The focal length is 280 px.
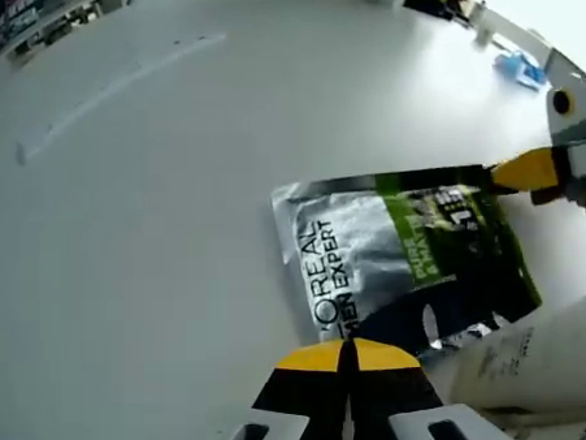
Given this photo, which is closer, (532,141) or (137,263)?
(137,263)

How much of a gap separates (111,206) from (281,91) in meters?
0.17

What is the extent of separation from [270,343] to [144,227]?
98 mm

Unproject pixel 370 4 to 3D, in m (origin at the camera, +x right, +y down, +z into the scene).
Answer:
(0.181, -0.587, 0.558)

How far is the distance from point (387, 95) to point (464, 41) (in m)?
0.58

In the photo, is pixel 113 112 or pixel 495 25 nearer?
pixel 113 112

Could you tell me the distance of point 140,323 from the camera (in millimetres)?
118

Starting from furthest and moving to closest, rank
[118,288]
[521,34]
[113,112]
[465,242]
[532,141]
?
[521,34] → [532,141] → [113,112] → [465,242] → [118,288]

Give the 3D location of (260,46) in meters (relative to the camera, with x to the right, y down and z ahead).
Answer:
(-0.049, -0.213, 0.293)

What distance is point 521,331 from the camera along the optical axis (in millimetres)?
83

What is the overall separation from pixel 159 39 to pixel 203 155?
292 mm

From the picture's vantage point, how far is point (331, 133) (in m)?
0.20

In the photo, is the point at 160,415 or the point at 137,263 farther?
the point at 137,263

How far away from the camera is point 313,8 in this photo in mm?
441

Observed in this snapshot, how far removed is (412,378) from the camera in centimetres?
6.9

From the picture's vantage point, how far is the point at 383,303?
13.0 cm

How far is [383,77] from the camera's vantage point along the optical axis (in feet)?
0.90

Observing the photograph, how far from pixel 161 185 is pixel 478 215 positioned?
218mm

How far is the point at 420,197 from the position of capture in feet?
0.55

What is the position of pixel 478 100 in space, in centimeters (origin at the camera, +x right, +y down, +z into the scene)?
(25.0, -16.9, 29.2)

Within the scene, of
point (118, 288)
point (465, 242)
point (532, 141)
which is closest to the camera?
point (118, 288)

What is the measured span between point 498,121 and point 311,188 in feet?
0.96

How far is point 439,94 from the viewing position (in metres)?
0.28
